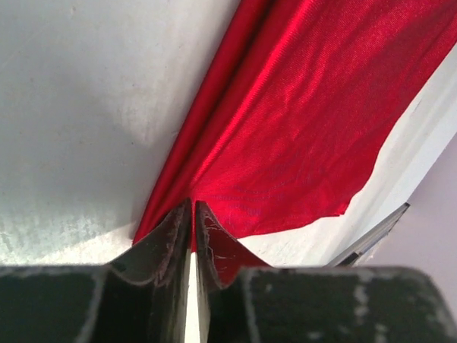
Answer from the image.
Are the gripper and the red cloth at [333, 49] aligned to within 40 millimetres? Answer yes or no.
no
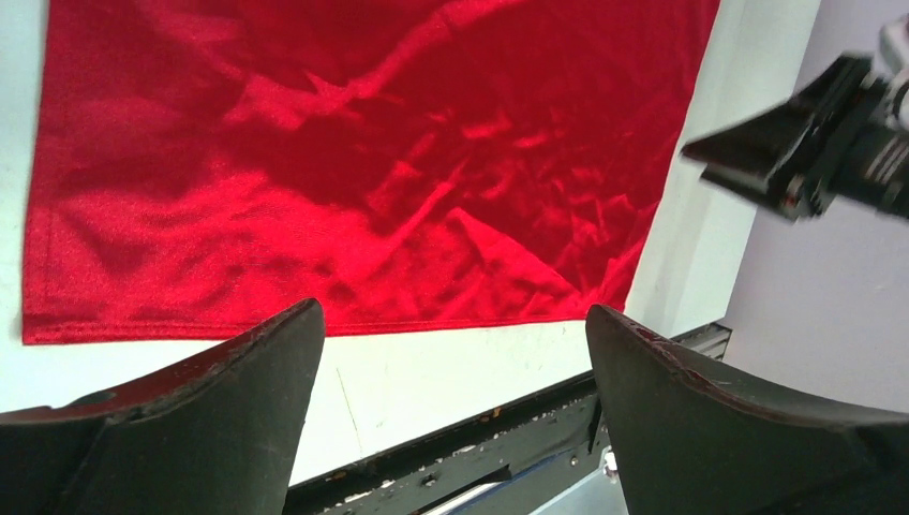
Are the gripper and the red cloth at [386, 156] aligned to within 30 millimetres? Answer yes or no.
no
